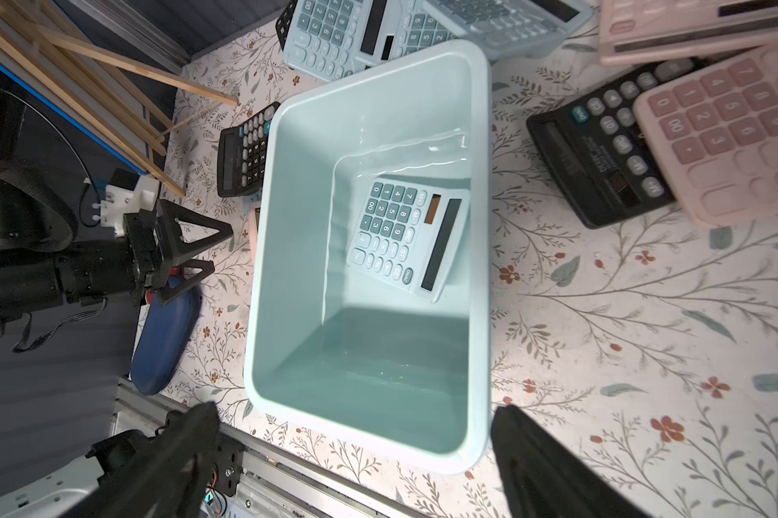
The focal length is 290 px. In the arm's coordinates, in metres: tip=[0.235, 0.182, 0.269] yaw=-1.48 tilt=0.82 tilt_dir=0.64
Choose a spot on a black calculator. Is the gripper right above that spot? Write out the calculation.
Black calculator: at (588, 137)
Going straight down, the gripper lands at: (475, 350)
Offset right in the image ≈ 0.119 m
Offset up in the image ≈ 0.192 m
Image right, in the arm's axes = (cos(yaw), sin(yaw)) = (cos(-1.48), sin(-1.48)) = (0.091, -0.996)
Image up, in the arm's axes = (-sin(yaw), cos(yaw)) = (0.996, 0.091)
Move = offset right × image right + offset up × image up = 0.119 × (0.091, -0.996) + 0.192 × (0.996, 0.091) = (0.202, -0.101) m
Target = tip + move = (0.235, 0.182) + (0.202, -0.101) = (0.437, 0.081) m
Distance to move = √(0.202² + (-0.101)²) = 0.226 m
Lined up (within 0.02 m)? 0.226 ≥ 0.02, so no
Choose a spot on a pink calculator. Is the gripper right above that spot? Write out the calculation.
Pink calculator: at (648, 29)
Going straight down, the gripper lands at: (475, 350)
Offset right in the image ≈ 0.175 m
Offset up in the image ≈ 0.280 m
Image right, in the arm's axes = (cos(yaw), sin(yaw)) = (cos(-1.48), sin(-1.48)) = (0.091, -0.996)
Image up, in the arm's axes = (-sin(yaw), cos(yaw)) = (0.996, 0.091)
Move = offset right × image right + offset up × image up = 0.175 × (0.091, -0.996) + 0.280 × (0.996, 0.091) = (0.295, -0.149) m
Target = tip + move = (0.235, 0.182) + (0.295, -0.149) = (0.530, 0.033) m
Distance to move = √(0.295² + (-0.149)²) = 0.330 m
Lined up (within 0.02 m)? 0.330 ≥ 0.02, so no
